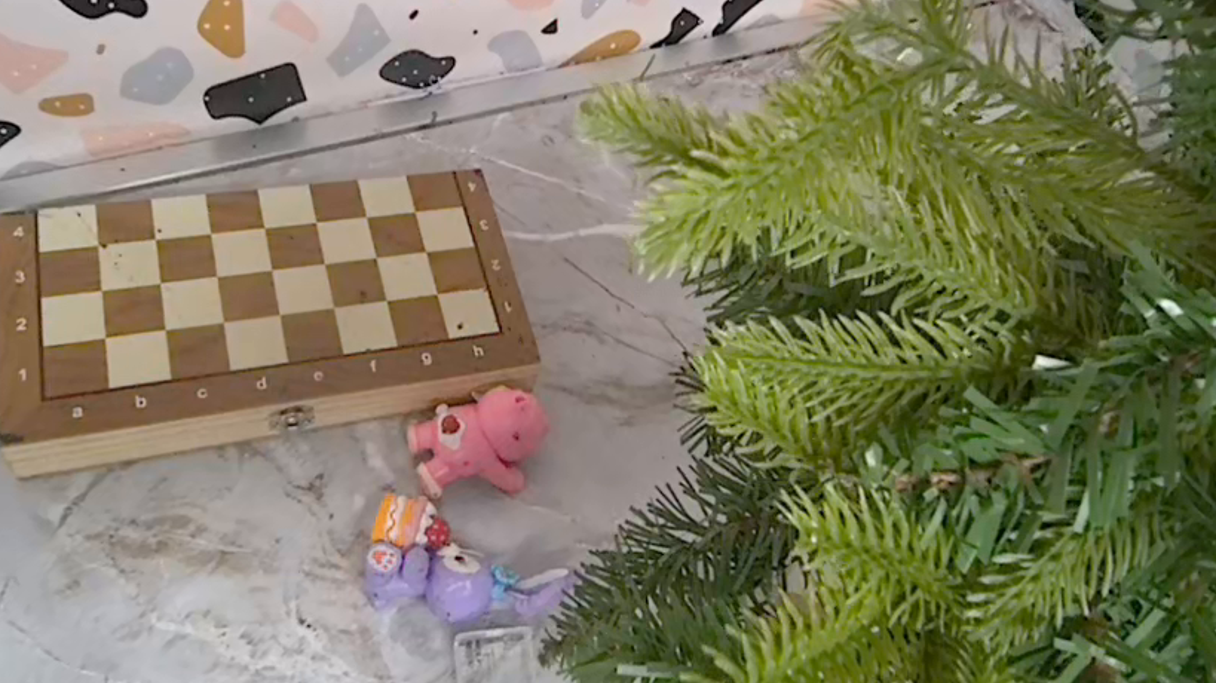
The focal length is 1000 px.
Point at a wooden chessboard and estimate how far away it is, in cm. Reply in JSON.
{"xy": [224, 317], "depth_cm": 46.5}
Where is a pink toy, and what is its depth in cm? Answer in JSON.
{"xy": [483, 434], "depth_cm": 46.8}
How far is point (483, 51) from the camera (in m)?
0.63
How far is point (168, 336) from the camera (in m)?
0.45
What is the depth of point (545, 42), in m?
0.65
